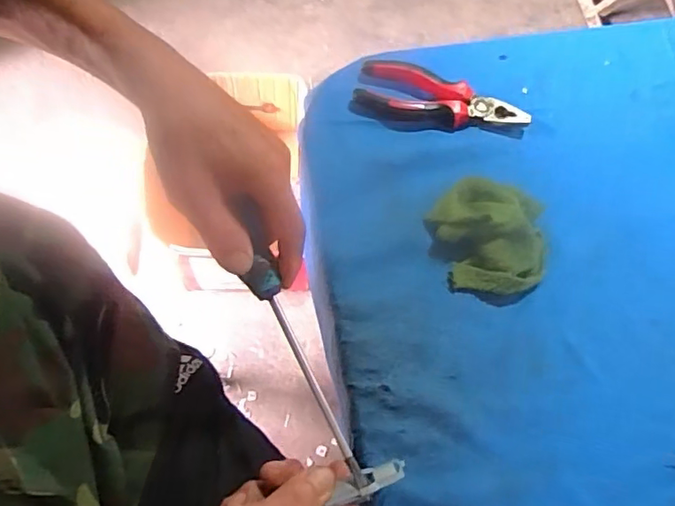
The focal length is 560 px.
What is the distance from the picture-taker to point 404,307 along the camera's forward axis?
0.46 m

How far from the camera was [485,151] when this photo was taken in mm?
511

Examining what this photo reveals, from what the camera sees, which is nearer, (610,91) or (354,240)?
(354,240)

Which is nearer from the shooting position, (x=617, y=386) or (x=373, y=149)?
(x=617, y=386)

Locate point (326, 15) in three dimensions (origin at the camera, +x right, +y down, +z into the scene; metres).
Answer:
(-0.026, -0.578, 1.372)

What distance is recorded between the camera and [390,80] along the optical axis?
527 millimetres

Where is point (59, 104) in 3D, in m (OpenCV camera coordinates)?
(-0.583, -0.311, 1.184)

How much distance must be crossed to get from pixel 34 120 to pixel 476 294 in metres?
1.09

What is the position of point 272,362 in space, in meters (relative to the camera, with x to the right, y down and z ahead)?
(-0.121, 0.204, 1.054)

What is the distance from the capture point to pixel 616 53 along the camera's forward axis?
55.8cm

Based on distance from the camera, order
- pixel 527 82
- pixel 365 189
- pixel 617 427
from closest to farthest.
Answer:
pixel 617 427, pixel 365 189, pixel 527 82

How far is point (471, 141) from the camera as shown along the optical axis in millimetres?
512

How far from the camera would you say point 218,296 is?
1090 mm

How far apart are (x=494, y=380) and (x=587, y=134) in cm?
25.5

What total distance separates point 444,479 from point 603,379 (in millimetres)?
148

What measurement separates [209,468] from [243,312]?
2.067 ft

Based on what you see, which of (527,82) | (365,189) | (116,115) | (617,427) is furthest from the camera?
(116,115)

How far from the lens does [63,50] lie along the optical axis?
1.155ft

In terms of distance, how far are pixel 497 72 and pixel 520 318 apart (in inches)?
9.80

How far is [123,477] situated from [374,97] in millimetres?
380

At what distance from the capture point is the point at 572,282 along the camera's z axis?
46.8cm

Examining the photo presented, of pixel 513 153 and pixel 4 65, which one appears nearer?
pixel 513 153

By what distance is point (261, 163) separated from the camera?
33.6 centimetres
